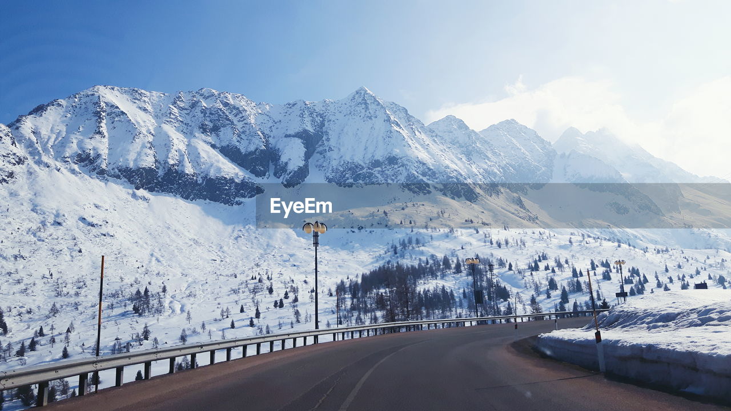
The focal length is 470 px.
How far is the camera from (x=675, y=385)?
8.42 metres

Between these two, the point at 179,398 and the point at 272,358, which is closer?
the point at 179,398

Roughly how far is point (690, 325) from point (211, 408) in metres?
10.2

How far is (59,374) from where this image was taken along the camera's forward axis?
945 cm

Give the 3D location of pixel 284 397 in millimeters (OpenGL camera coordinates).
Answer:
(-1578, -3753, -9188)

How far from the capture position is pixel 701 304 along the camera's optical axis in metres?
11.3

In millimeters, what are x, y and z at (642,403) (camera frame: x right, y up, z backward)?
(4457, -3187, -7578)

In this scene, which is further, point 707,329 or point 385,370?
point 385,370

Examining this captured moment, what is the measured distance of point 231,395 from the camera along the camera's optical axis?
31.8ft

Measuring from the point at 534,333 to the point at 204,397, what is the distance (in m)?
28.9

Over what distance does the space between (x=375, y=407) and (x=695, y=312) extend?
8.08 meters

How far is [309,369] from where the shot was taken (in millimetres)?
14391

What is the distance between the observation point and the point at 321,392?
9.66 m

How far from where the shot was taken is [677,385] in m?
8.38

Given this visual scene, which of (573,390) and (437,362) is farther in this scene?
(437,362)

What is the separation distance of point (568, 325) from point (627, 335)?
31516mm

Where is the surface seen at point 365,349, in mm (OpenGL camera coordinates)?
(-14, -7060, -23125)

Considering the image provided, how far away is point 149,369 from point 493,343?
17.4 meters

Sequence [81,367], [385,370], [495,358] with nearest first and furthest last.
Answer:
[81,367], [385,370], [495,358]

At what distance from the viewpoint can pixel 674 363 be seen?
8523mm

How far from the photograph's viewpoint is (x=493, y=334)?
110 ft

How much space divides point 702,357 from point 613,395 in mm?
1558

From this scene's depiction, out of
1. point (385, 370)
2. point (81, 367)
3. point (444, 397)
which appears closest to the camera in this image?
point (444, 397)
